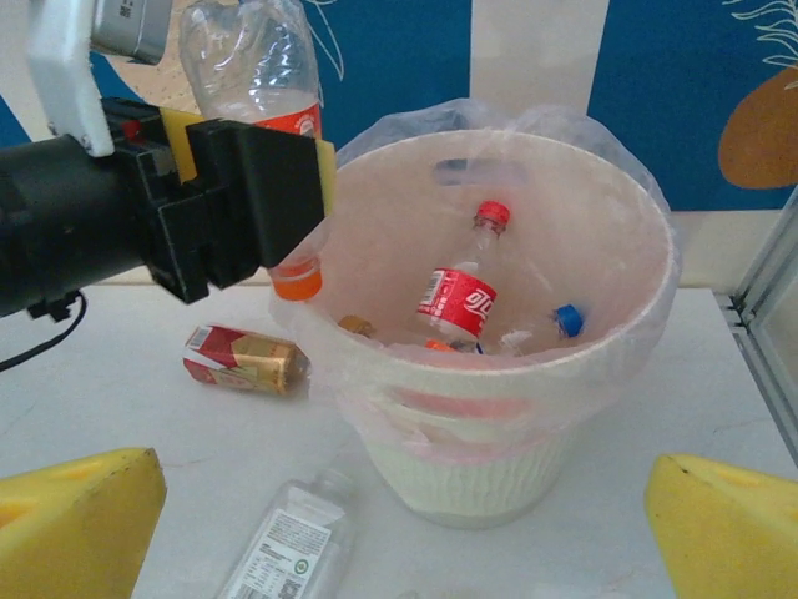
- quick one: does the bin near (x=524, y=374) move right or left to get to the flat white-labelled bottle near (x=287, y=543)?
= left
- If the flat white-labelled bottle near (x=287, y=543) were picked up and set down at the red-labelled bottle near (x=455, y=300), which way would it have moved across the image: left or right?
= right
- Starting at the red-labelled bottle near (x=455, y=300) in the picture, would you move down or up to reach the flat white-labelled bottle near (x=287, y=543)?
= down
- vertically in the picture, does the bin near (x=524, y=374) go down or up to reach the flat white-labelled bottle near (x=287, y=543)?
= down
